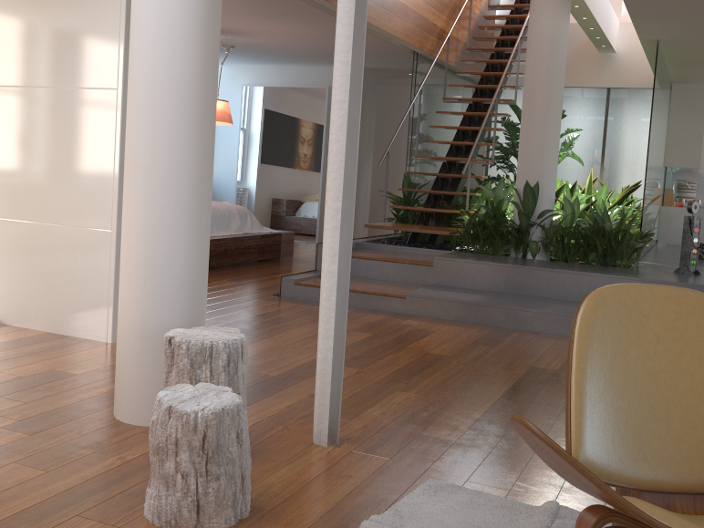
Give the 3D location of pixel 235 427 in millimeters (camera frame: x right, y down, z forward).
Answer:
(-317, 444, 2225)

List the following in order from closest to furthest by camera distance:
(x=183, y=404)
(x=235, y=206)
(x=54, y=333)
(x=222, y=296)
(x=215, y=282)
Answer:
(x=183, y=404), (x=54, y=333), (x=222, y=296), (x=215, y=282), (x=235, y=206)

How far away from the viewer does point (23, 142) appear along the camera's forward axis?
443 centimetres

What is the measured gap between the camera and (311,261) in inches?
341

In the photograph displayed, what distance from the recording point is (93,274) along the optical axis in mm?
4299

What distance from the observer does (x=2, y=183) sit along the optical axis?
14.8 feet

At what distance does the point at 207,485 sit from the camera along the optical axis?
85.8 inches

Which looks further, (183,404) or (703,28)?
(703,28)

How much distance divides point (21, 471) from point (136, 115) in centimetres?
126

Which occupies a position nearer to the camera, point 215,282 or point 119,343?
point 119,343

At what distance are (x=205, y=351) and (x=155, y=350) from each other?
0.46 m

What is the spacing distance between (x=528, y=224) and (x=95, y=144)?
11.6 feet

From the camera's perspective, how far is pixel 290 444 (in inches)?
114

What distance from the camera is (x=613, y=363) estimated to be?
1.99 m

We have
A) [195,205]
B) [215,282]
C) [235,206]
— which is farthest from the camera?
[235,206]

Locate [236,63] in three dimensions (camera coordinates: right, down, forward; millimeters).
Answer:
(-1571, -2732, 10930)

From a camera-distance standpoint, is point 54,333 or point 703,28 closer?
point 54,333

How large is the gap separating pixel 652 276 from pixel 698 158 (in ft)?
14.1

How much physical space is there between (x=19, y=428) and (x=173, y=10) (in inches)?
62.0

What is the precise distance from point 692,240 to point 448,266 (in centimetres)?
184

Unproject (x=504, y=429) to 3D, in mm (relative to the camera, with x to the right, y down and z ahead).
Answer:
(606, 657, 3229)

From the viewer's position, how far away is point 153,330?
2.96 meters

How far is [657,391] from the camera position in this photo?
6.52 ft
